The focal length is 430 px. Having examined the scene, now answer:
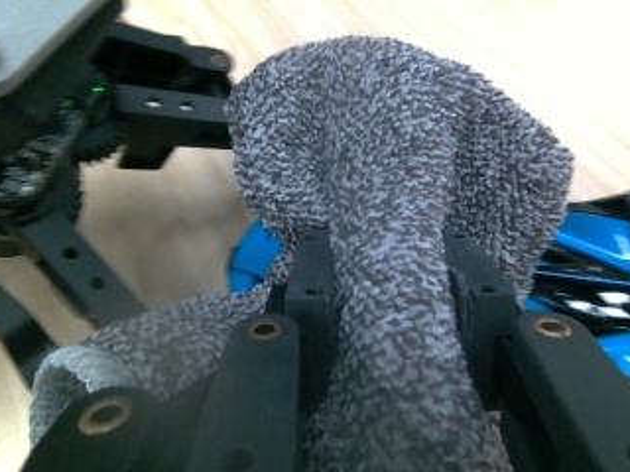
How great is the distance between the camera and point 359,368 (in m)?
0.070

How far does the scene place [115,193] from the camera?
0.692ft

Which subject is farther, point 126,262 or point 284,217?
point 126,262

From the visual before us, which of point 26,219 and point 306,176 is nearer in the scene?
point 306,176

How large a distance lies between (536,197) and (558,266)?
6.6cm

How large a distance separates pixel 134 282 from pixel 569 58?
234 millimetres

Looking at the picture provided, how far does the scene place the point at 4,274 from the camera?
19.8 centimetres

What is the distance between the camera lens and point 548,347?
62 millimetres

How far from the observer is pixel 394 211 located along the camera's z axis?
0.279ft

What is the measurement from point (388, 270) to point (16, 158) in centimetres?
10.7

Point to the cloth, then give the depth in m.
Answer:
(400, 244), 0.080 m

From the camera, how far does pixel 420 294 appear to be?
7.4 centimetres

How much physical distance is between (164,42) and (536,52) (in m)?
0.179

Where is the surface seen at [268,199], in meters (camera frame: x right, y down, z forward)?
(-0.011, -0.009, 0.101)

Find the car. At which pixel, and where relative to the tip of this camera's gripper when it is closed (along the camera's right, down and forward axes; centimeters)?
(607, 286), offset (8.7, 1.1, 3.2)

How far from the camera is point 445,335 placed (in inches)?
2.74

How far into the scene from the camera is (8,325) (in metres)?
0.109

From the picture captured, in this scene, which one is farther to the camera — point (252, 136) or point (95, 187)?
point (95, 187)

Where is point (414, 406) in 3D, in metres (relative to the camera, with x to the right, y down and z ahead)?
(0.015, 0.026, 0.064)
